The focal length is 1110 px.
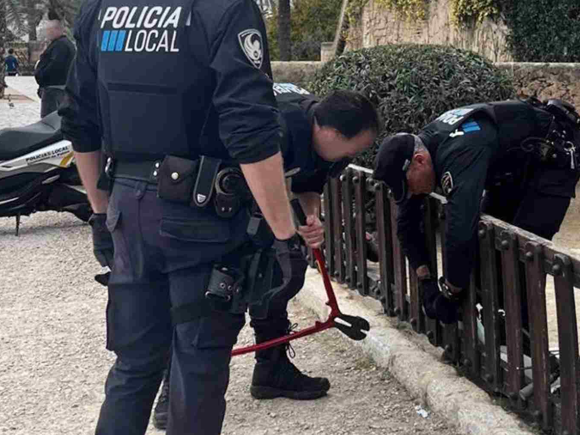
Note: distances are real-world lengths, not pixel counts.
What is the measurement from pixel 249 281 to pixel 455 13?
10.4 meters

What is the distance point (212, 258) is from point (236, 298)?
0.45 feet

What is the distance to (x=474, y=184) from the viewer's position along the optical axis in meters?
4.13

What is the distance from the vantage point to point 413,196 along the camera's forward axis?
4.56 meters

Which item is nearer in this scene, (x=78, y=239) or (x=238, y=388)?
(x=238, y=388)

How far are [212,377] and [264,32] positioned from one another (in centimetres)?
102

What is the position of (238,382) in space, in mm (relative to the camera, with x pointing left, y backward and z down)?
(226, -4868, 724)

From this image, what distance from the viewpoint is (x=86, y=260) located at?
750 cm

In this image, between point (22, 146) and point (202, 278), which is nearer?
point (202, 278)

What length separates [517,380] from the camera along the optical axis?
4.03m

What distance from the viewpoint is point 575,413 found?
12.0ft

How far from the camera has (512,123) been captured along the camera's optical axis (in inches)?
177

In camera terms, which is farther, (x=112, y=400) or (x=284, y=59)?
(x=284, y=59)

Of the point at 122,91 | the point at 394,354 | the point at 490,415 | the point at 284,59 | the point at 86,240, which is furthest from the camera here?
the point at 284,59

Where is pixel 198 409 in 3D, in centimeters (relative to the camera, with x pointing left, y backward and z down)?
(27, -330, 57)

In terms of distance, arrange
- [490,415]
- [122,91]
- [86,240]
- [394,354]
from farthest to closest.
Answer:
[86,240] > [394,354] > [490,415] > [122,91]

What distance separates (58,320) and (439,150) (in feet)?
8.57

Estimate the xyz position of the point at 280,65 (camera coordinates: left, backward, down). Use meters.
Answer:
(0.08, -9.51, -1.30)

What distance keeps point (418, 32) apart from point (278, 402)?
10.5 m

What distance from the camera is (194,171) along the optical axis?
3.18 metres

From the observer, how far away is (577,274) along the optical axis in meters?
3.50

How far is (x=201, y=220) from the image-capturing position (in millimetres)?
3237

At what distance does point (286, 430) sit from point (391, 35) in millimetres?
11344
